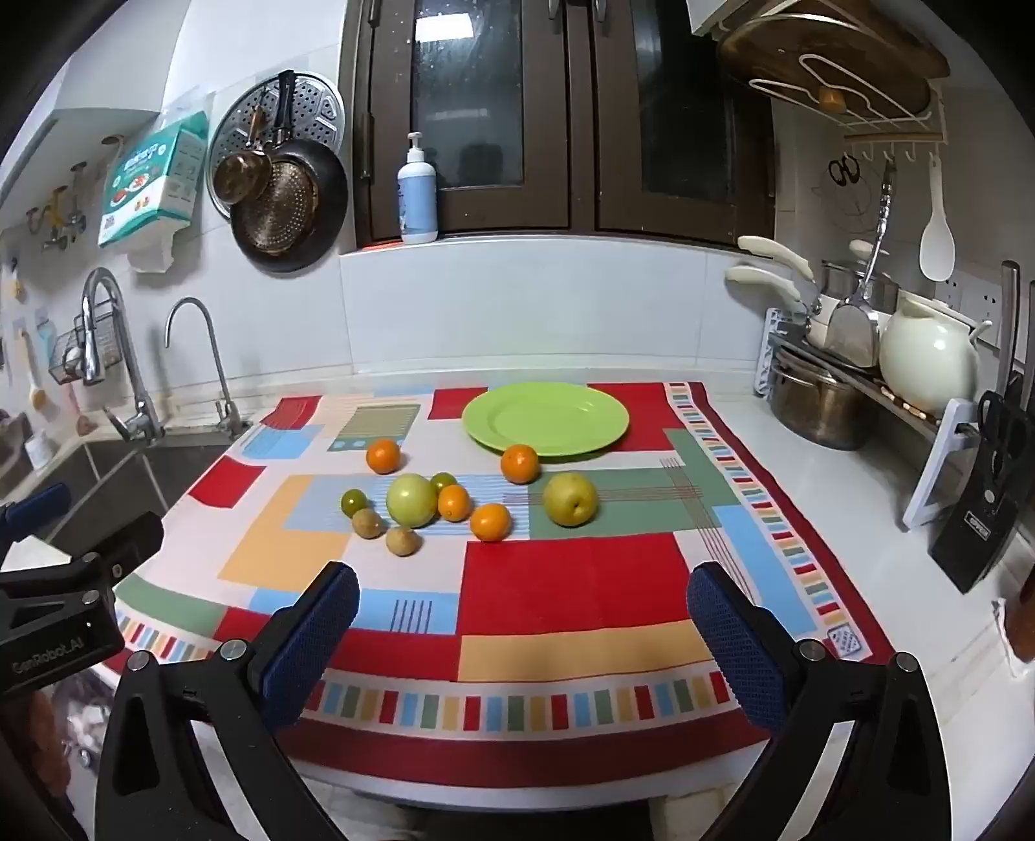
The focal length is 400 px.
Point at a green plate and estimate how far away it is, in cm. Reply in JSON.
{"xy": [562, 418], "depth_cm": 54.3}
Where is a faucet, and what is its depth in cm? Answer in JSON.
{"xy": [228, 413], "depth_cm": 54.2}
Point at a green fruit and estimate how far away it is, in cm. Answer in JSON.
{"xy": [411, 501], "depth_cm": 34.2}
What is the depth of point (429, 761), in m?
0.171
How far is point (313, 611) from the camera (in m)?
0.075
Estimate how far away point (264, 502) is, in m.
0.382
